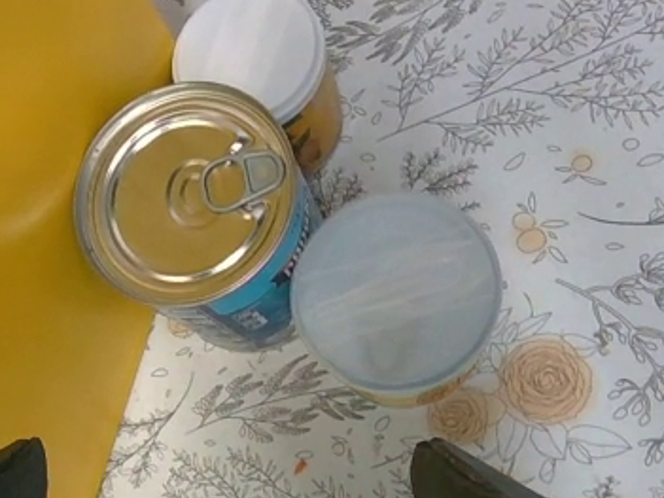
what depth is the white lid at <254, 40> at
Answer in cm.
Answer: Roughly 31.0 cm
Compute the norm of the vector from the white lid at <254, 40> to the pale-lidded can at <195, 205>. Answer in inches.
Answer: Roughly 3.5 in
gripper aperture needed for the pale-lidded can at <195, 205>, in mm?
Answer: Roughly 88 mm
